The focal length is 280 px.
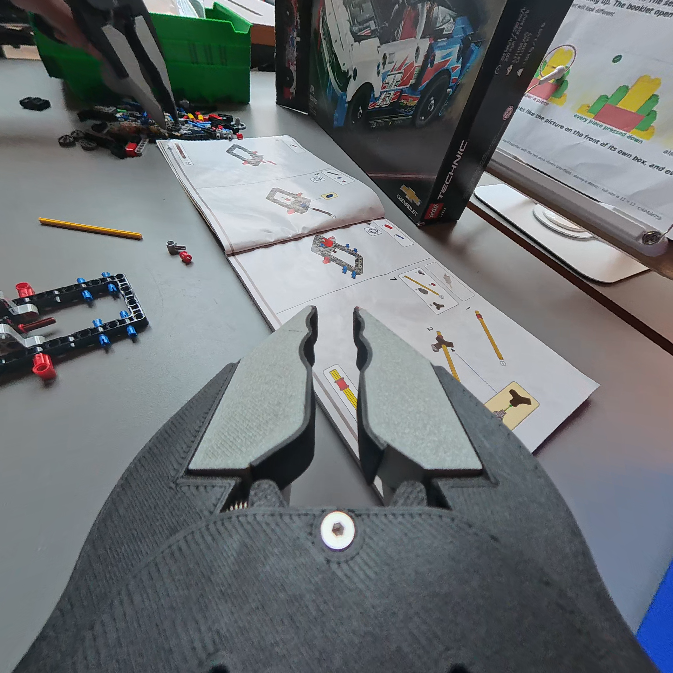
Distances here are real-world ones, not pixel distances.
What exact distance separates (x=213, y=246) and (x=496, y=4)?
29.7cm

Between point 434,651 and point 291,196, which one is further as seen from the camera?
point 291,196

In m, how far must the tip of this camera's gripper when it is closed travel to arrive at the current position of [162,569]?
0.122

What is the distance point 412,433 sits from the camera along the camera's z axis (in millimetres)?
72

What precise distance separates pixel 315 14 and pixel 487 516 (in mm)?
651

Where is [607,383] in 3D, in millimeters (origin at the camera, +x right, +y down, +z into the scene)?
(226, 39, 235)

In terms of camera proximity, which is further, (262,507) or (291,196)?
(291,196)

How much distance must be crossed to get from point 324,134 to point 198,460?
0.571m

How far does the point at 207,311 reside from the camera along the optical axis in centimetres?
22.3

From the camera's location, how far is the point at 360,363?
12.4 cm

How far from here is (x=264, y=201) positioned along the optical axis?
324 mm

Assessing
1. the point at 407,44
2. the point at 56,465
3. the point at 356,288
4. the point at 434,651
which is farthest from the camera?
the point at 407,44

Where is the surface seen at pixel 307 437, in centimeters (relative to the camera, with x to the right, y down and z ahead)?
(-0.7, 2.6, 7.2)

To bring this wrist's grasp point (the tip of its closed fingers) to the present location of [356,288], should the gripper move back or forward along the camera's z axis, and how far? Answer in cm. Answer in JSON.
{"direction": "forward", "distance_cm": 10.3}

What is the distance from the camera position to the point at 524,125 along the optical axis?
31.3 cm

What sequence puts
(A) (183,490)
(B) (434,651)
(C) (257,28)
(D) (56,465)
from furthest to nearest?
1. (C) (257,28)
2. (D) (56,465)
3. (A) (183,490)
4. (B) (434,651)

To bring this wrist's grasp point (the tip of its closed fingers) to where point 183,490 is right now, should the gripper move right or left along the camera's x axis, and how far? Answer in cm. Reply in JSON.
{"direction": "left", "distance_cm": 3.2}

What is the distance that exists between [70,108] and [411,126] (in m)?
0.486

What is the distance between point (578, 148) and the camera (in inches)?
11.23

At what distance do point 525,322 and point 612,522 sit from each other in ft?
0.522

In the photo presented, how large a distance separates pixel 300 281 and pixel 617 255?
1.368 ft

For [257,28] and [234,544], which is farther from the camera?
[257,28]

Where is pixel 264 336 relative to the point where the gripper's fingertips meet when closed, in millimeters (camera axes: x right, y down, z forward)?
(-55, 14, 64)

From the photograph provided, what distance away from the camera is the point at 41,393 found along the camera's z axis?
16.8 centimetres

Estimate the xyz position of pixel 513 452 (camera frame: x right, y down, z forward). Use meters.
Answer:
(0.042, 0.028, 0.068)

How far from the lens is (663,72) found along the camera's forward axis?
0.817 feet

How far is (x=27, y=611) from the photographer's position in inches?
4.56
